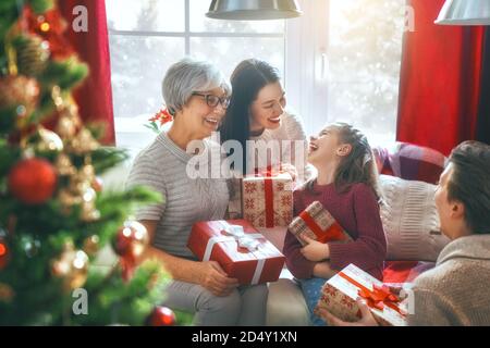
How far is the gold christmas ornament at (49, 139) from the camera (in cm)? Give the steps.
Edges: (39, 128), (62, 150)
True size ≈ 4.9 cm
Size in the image = √((62 − 39)² + (150 − 128)²) = 32 px
Focal length ≈ 570 px
Distance from the camera = focal length × true size ÷ size in the image = 570 × 4.9 ÷ 32 = 87.3 cm
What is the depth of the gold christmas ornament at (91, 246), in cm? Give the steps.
Edges: (91, 235), (91, 255)
True size ≈ 3.3 cm
Size in the image = 255 − 235 = 20 px
Distance from the camera = focal length × true size ÷ size in the image = 570 × 3.3 ÷ 20 = 94.0 cm
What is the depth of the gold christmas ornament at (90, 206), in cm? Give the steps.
Edges: (86, 187), (93, 220)
True size ≈ 5.2 cm
Size in the image = √((93 − 86)² + (220 − 187)²) = 34 px
Distance from the camera = focal length × true size ÷ size in the image = 570 × 5.2 ÷ 34 = 87.2 cm
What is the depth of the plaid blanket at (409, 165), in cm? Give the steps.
Edges: (372, 148), (444, 165)
True size ≈ 34.2 cm
Size in the image = √((444 − 372)² + (165 − 148)²) = 74 px
Distance from the camera = focal length × true size ÷ size in the image = 570 × 34.2 ÷ 74 = 263.4 cm
